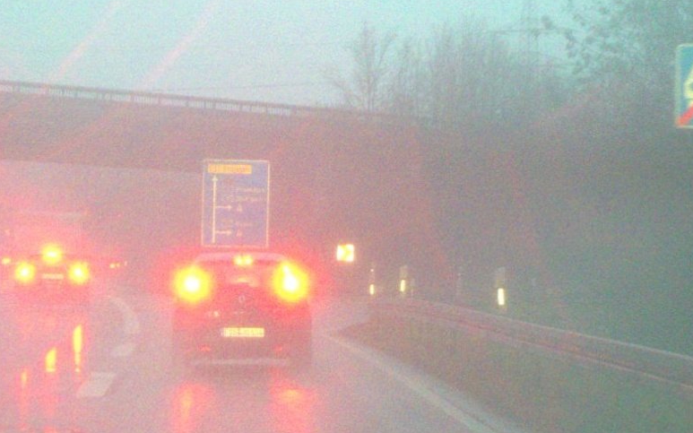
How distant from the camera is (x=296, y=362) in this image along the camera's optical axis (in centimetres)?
3556

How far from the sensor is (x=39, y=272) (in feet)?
229

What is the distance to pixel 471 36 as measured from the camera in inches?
865

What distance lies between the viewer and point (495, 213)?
2202cm

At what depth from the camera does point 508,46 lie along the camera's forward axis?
22.0 meters

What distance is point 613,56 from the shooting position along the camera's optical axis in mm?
22030

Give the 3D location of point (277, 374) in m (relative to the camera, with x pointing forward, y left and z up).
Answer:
(35.44, 0.80, -1.81)

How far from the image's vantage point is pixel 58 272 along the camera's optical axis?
69877 millimetres

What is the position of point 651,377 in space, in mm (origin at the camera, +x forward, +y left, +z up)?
(22018, -2187, -1149)

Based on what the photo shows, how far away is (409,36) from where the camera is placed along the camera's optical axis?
2203 centimetres

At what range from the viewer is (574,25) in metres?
22.0

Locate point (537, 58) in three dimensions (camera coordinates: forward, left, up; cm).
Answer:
(2199, -136, 112)
